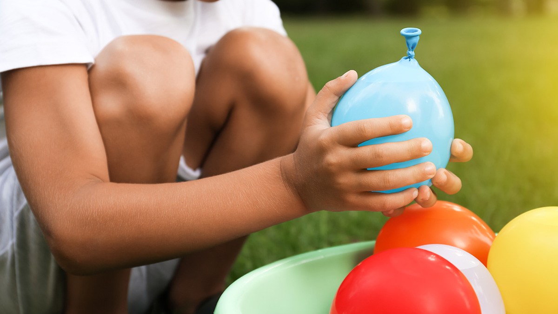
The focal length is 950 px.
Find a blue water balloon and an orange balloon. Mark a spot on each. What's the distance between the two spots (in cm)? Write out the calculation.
Blue water balloon: at (401, 100), depth ~ 70.0 cm
Orange balloon: at (437, 230), depth ~ 78.8 cm
Gap across the image ~ 11.0 cm
Depth gap = 78.8 - 70.0 = 8.8 cm
Straight-line distance = sqrt(gap across the image**2 + depth gap**2) = sqrt(11.0**2 + 8.8**2) = 14.1 cm
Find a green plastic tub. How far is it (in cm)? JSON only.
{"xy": [294, 283], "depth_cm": 77.8}
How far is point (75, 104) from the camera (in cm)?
73.2
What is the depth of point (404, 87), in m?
0.708
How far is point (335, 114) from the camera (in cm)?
72.3
